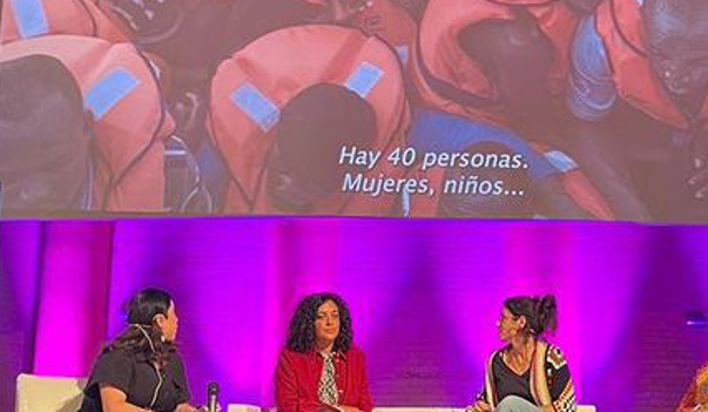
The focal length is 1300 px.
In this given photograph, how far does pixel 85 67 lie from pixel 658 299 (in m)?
2.99

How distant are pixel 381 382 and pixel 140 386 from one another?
2.10 metres

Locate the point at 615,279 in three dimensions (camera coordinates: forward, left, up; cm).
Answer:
(647, -131, -37)

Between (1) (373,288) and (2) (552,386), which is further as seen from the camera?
(1) (373,288)

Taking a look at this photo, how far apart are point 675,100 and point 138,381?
256 centimetres

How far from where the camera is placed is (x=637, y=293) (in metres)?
6.46

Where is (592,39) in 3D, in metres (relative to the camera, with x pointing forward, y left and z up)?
(5.62, -1.05, 0.73)

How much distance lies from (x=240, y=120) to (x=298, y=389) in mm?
1315

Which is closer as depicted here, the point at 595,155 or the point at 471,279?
the point at 595,155

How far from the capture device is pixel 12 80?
572 cm

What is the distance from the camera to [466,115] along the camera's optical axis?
5.60m

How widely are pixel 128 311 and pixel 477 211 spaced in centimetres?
157

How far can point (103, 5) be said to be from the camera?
5745mm

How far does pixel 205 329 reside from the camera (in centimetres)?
658

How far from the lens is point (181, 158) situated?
5.63 m

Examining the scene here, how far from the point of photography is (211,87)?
567cm

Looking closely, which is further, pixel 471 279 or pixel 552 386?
pixel 471 279

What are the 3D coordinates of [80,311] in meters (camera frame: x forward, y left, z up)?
(6.52, 1.34, -0.51)

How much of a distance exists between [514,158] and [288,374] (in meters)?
1.39

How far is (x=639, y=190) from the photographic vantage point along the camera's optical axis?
5484mm

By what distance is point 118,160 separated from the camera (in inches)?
222
